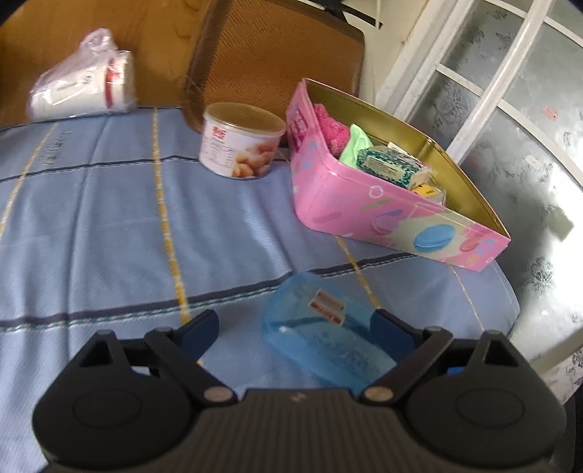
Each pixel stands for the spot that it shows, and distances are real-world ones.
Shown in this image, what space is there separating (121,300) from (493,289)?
442 mm

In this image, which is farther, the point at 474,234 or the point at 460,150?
the point at 460,150

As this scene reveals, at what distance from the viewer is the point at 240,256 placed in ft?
0.639

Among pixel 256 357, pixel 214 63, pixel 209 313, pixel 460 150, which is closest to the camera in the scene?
pixel 209 313

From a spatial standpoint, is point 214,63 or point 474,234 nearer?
point 474,234

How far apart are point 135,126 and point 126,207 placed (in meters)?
0.161

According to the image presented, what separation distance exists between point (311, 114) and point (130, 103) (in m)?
0.240

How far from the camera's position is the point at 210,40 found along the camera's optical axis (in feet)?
1.030

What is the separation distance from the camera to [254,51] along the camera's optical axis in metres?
0.361

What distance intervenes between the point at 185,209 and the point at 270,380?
146 millimetres

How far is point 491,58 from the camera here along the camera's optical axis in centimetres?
38.2

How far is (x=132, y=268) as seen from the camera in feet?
0.504

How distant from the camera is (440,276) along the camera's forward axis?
0.281 metres

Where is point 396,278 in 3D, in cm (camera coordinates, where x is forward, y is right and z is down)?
(24.6, 9.3, 2.7)

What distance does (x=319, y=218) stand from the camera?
0.778ft

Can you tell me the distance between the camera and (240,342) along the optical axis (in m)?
0.153

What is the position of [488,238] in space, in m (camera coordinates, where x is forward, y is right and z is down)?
(0.274, 0.233, -0.013)

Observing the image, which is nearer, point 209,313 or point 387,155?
point 209,313

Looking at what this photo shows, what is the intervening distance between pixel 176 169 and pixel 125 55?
0.205 metres

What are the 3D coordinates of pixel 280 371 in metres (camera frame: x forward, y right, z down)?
(0.150, -0.011, 0.073)

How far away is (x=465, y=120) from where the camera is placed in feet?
1.622

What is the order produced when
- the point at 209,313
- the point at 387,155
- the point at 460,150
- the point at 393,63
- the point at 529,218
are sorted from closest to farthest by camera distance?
the point at 209,313, the point at 387,155, the point at 529,218, the point at 460,150, the point at 393,63

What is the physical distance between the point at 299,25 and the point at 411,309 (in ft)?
1.582
